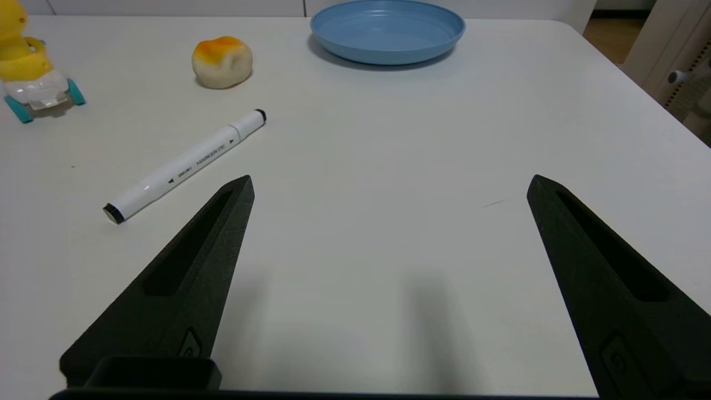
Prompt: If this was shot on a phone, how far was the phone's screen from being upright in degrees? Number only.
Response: 44

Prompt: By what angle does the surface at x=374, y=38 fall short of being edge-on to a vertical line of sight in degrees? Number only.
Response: 89

